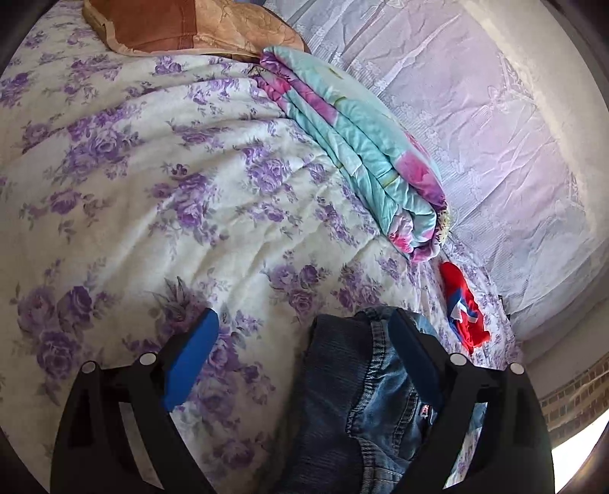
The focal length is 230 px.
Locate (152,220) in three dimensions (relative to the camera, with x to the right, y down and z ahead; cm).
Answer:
(-8.1, -1.6, 10.8)

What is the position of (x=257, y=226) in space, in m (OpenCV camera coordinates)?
(-0.032, -0.017, 0.167)

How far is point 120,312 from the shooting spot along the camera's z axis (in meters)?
0.078

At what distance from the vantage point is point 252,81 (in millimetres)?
280

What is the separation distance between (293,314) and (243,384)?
0.061 metres

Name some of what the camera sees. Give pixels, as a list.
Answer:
- brown pillow (182, 27)

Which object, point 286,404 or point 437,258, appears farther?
point 437,258

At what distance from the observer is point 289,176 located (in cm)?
23.0

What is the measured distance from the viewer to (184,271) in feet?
0.364

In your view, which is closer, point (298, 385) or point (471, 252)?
point (298, 385)

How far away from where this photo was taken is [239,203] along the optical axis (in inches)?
6.44

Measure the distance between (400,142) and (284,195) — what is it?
217mm

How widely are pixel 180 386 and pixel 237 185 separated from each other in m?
0.143

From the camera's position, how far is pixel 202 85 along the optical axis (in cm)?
17.9

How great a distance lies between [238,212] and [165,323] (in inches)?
3.62

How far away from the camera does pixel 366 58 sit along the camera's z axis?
1.665 ft

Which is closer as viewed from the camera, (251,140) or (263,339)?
(263,339)

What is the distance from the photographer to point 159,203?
0.115 metres
